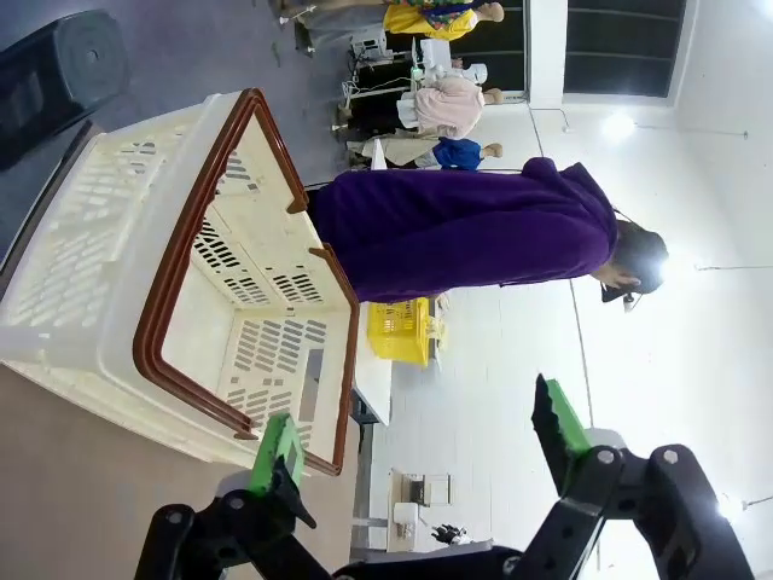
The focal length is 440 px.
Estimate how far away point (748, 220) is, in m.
3.950
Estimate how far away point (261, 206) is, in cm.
45.3
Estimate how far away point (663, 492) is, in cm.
8.2
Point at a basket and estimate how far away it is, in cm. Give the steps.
Pixel: (399, 325)
Edges: (367, 330), (426, 332)
Apparent span = √((426 - 367)² + (332 - 330)²) = 59 px
Real span ≈ 22.2 cm
Distance from the camera = focal length × real span / apparent span = 440 × 22.2 / 59 = 165.6 cm
